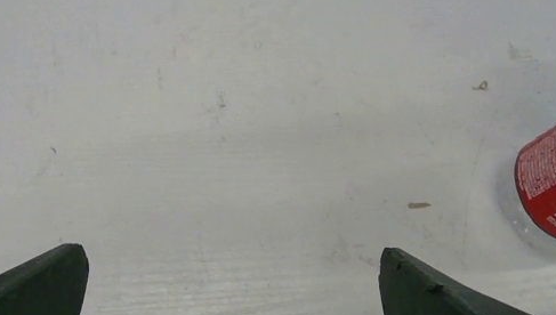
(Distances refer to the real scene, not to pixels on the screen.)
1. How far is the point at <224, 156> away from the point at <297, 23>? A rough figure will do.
4in
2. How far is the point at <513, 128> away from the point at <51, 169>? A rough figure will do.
11in
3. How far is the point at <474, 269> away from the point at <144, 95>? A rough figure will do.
8in
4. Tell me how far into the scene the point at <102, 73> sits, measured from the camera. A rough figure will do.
11in
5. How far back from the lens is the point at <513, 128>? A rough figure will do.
12in
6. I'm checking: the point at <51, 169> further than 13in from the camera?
No
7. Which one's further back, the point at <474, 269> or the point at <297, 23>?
The point at <297, 23>
